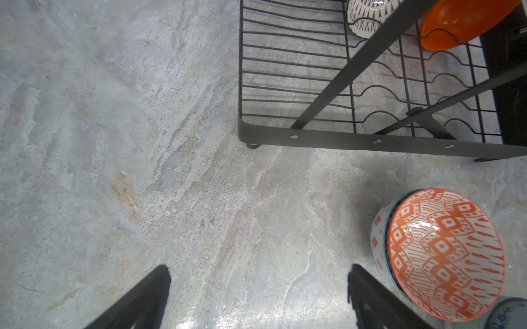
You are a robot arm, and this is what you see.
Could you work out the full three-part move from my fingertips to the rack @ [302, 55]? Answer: The fingertips need to go 6.3 centimetres to the right, 10.3 centimetres up and 24.7 centimetres forward.
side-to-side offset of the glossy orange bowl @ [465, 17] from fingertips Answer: About 29.9 centimetres to the right, I think.
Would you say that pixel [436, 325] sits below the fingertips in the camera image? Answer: Yes.
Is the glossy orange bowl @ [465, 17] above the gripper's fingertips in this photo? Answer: Yes.
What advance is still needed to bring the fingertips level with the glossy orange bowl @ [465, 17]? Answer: Around 26.9 centimetres to go.
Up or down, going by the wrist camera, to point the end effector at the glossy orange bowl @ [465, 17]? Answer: Up, as the camera sees it.
